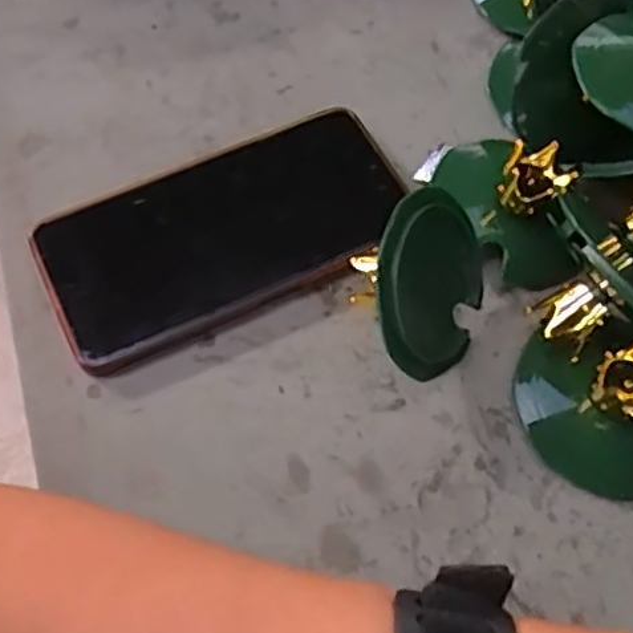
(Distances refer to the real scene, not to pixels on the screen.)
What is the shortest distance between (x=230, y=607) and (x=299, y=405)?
102mm

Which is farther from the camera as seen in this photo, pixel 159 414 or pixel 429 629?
pixel 159 414

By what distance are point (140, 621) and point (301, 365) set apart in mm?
131

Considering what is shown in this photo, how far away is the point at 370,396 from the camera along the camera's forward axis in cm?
32.5

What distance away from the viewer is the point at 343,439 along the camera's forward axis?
0.316 metres

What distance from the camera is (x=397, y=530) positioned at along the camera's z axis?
0.302 metres

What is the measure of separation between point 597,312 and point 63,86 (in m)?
0.275

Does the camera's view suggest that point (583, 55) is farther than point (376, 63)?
No

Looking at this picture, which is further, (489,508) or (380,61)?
(380,61)

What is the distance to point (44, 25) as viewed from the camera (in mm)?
389

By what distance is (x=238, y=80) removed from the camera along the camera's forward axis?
1.264 feet

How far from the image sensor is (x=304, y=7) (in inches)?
16.28

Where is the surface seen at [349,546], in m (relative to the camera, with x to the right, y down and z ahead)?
(0.012, 0.086, 0.296)

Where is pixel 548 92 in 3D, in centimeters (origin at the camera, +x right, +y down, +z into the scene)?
(11.5, -11.2, 38.5)

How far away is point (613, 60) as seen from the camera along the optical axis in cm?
33.3

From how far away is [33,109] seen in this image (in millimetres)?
370

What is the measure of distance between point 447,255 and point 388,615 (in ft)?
0.473

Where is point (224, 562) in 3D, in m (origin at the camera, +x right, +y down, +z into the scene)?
(-0.030, 0.079, 0.249)

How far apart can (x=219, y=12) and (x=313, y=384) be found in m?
0.216

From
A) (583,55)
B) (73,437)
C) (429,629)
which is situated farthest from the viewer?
(583,55)

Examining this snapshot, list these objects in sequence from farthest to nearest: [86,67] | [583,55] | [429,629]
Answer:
[86,67] > [583,55] > [429,629]

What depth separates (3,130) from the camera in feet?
1.198

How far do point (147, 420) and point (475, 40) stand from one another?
268 millimetres
